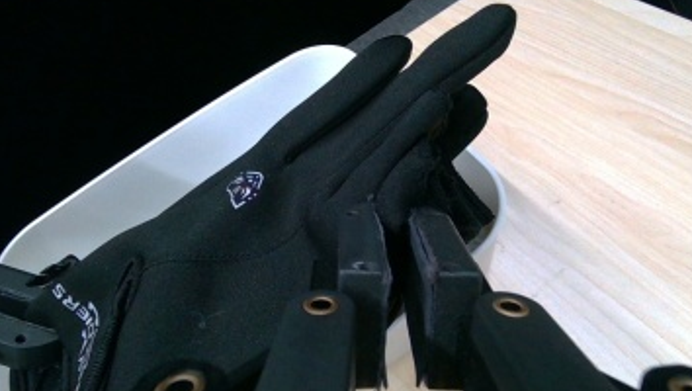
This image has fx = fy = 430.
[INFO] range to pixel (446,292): 3 inches
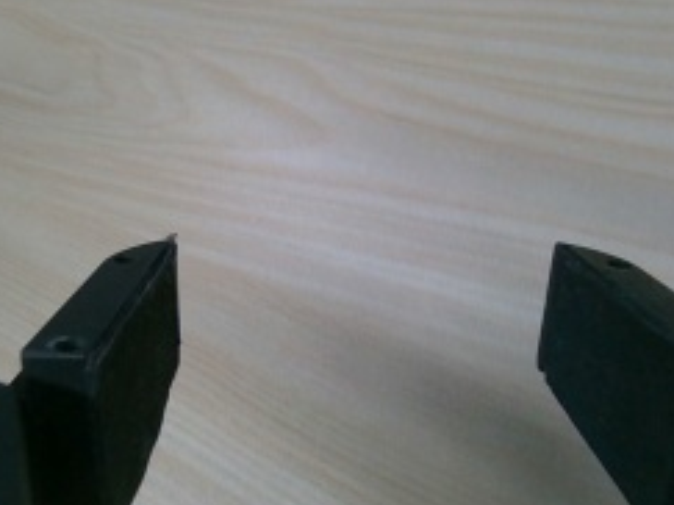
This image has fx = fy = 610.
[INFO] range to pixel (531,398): 6 inches
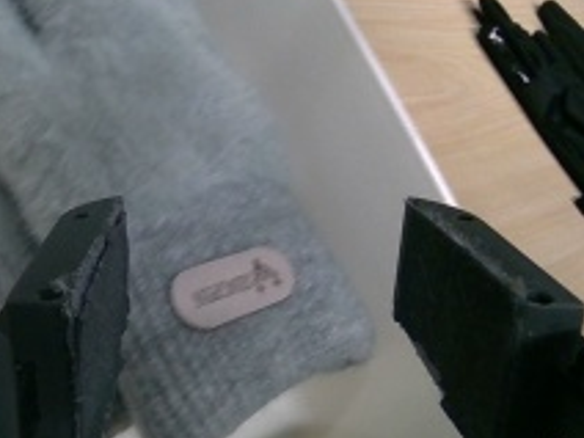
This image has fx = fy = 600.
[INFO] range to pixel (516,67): 18 inches
